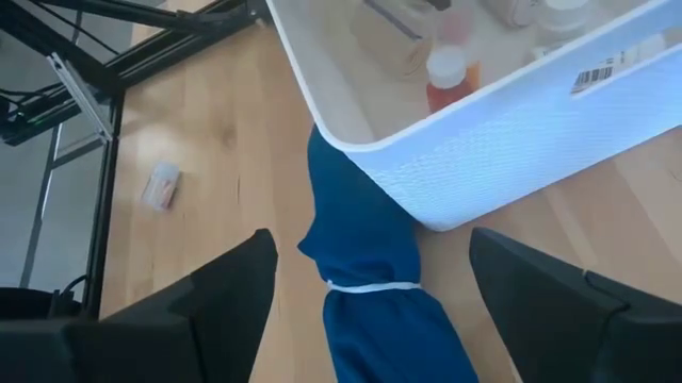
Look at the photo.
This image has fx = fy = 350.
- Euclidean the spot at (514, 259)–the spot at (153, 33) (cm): 75
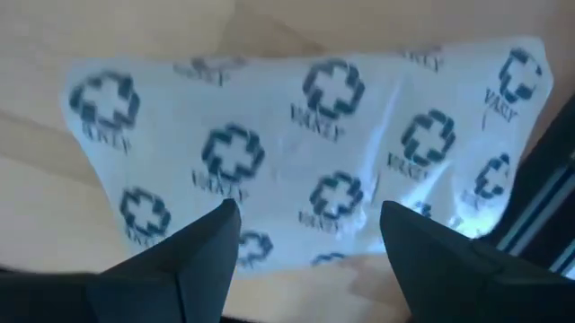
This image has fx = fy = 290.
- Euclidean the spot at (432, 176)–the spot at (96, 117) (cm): 15
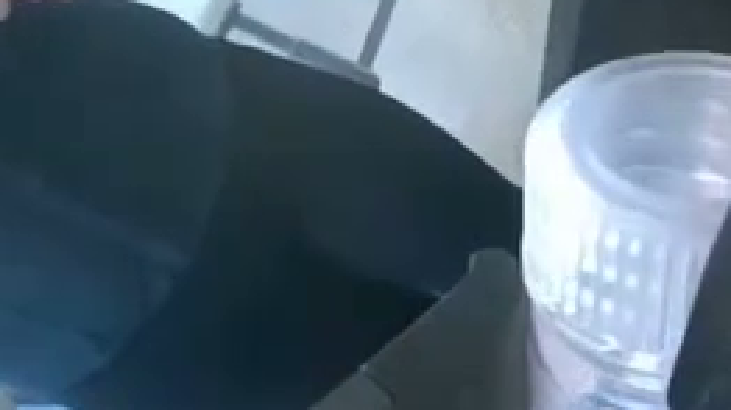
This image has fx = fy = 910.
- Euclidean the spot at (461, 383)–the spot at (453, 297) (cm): 2
